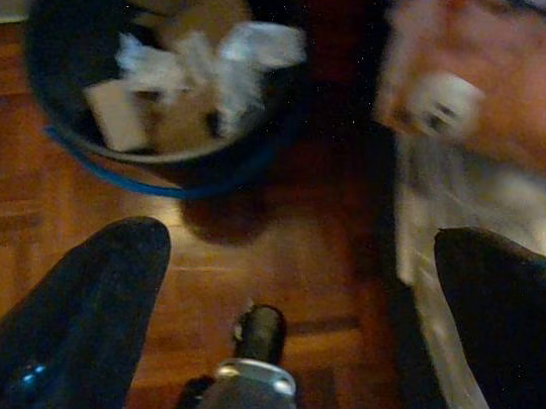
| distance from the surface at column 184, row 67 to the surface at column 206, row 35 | 2 inches. |
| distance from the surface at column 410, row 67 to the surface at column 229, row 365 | 10 inches. |
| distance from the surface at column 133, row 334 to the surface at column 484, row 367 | 3 inches. |
